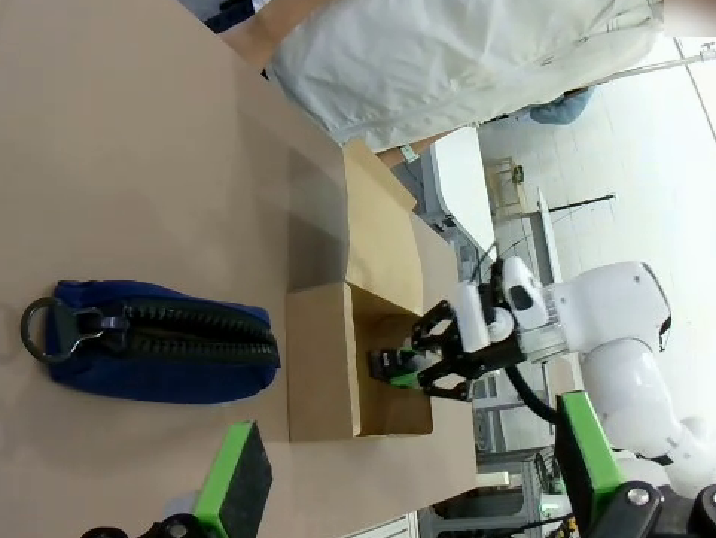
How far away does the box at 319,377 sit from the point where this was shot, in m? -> About 0.607 meters from the camera.
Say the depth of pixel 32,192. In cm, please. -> It's roughly 36.3 centimeters from the lens.
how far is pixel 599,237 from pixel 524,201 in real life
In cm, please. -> Roughly 67.9 centimeters in a straight line.
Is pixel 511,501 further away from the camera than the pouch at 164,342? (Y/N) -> Y.
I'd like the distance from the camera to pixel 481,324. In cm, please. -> That's 56.9 centimeters.
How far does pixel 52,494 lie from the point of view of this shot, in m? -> It's 0.326 meters away.
